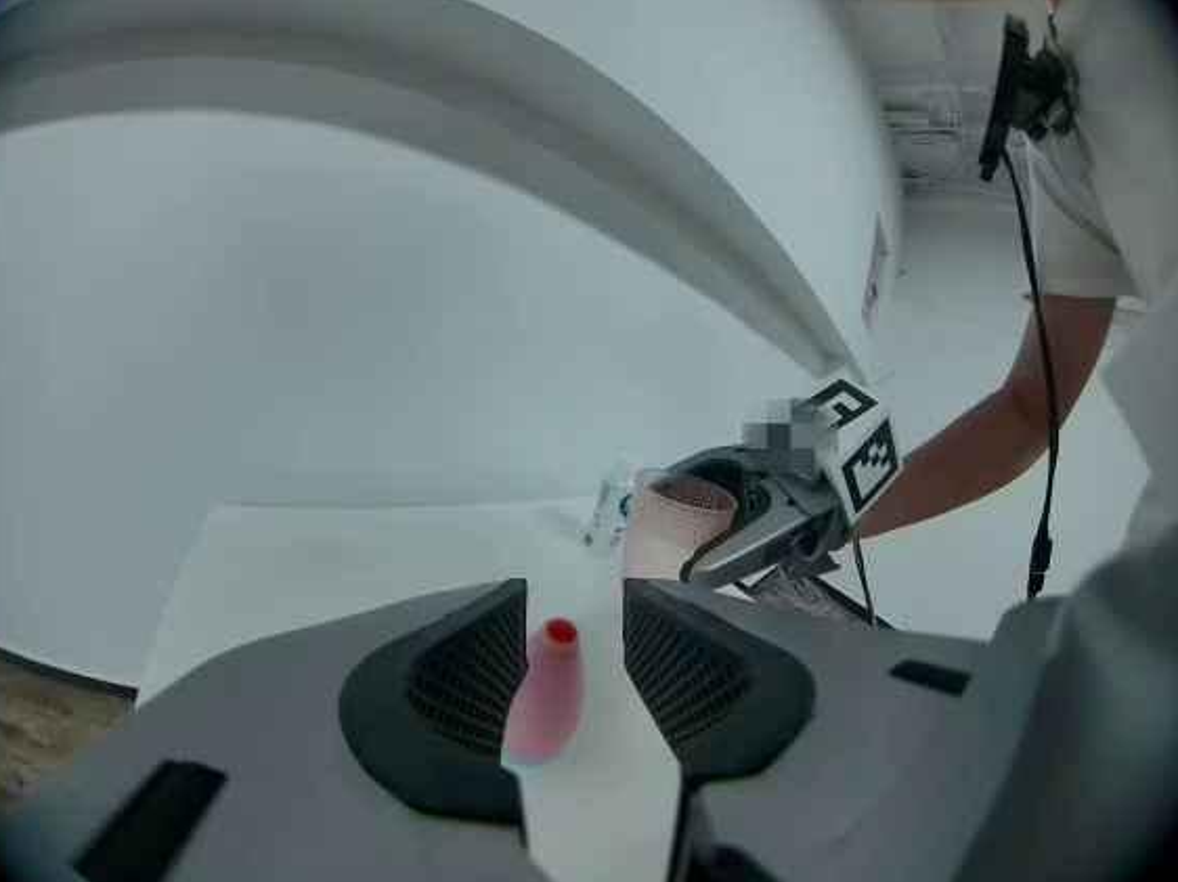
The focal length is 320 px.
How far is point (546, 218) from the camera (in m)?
0.51
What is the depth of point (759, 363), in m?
1.05
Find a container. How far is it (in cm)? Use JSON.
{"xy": [546, 696], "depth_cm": 18.6}
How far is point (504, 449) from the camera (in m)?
0.61
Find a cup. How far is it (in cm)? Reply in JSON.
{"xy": [680, 522], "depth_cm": 19.8}
